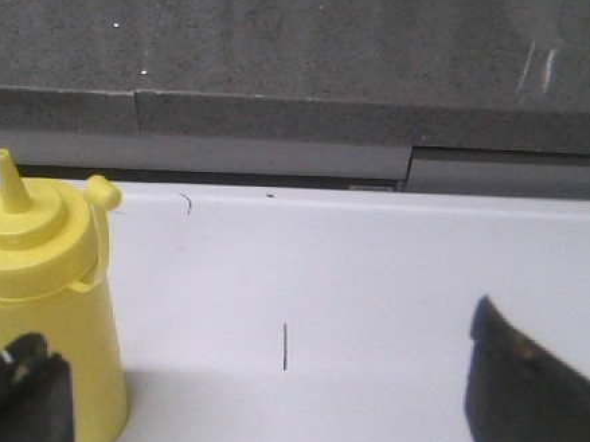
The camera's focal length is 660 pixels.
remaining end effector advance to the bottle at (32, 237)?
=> Approximately 15.4 centimeters.
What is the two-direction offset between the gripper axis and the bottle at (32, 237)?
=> Aligning the claw with the bottle at (32, 237) in the end effector's frame takes 9.5 centimeters to the left and 4.2 centimeters down.
